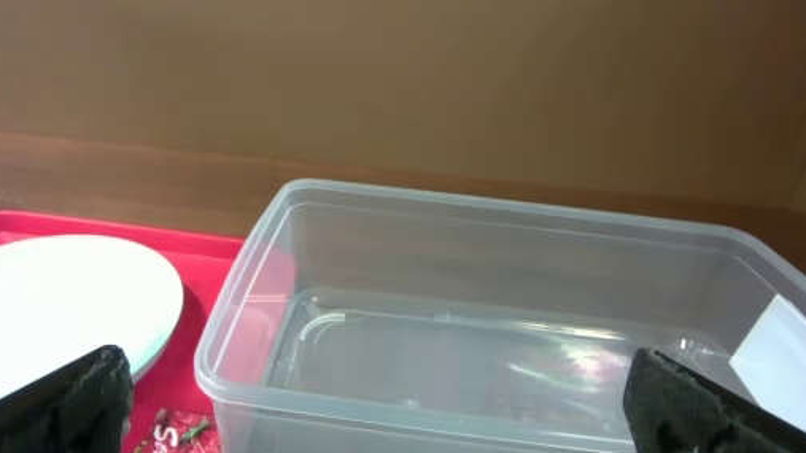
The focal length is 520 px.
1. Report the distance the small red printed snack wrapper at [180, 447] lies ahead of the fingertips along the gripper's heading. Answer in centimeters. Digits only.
10.9
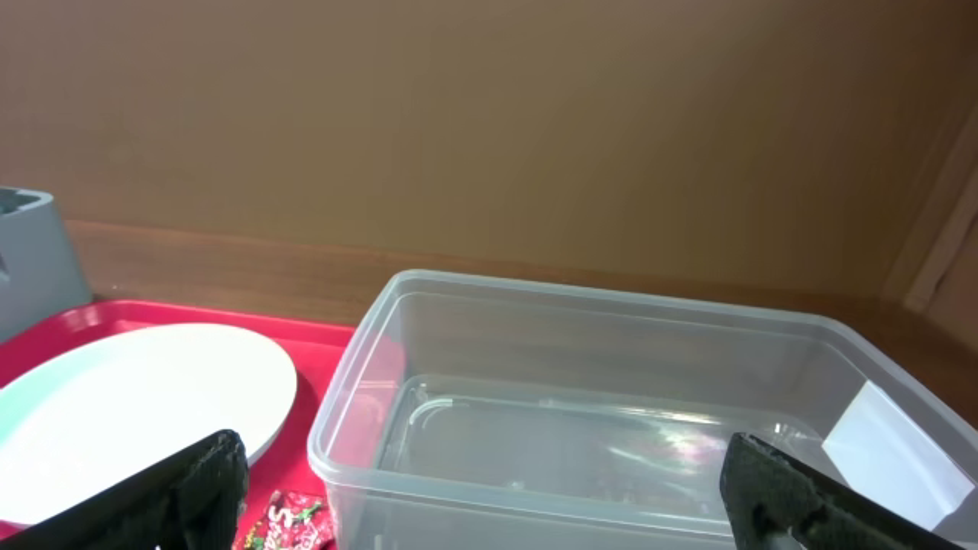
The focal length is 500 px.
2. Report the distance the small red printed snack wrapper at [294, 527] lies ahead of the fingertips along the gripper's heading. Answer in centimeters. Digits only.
10.9
